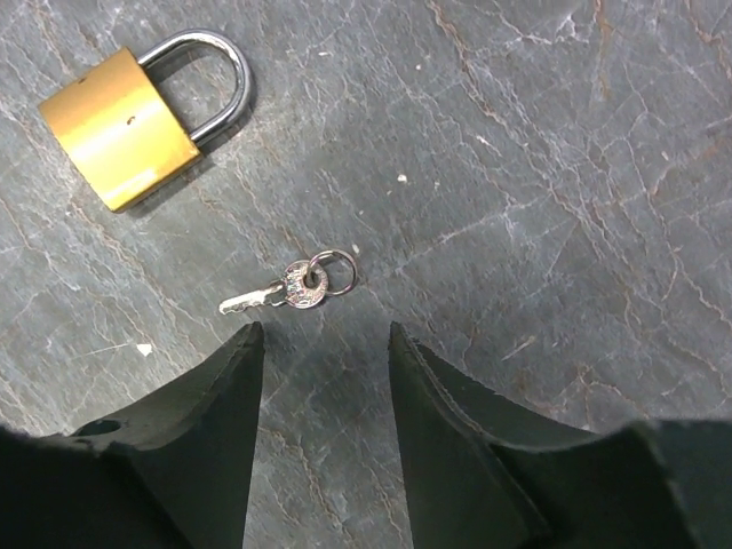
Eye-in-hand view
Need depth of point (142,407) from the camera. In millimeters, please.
About 82 mm

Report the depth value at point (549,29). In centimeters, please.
About 15 cm

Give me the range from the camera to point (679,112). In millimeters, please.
About 160 mm

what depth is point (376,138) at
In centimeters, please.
About 15 cm

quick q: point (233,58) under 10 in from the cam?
Yep

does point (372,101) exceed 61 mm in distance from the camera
Yep

